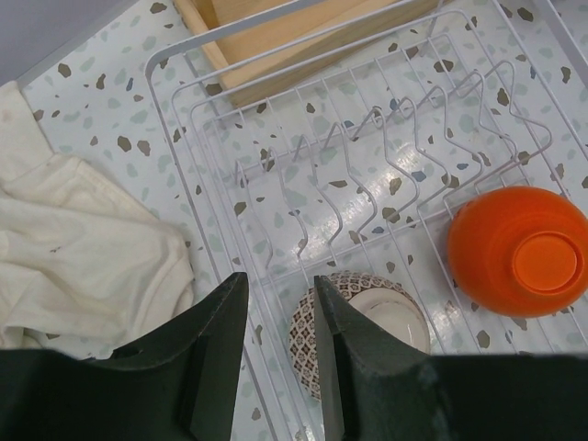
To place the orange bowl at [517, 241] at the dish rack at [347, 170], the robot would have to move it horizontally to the left in the image.
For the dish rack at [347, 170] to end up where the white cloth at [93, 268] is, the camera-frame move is 240 millimetres left, 96 millimetres down and 40 millimetres back.
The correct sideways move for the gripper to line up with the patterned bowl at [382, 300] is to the right.
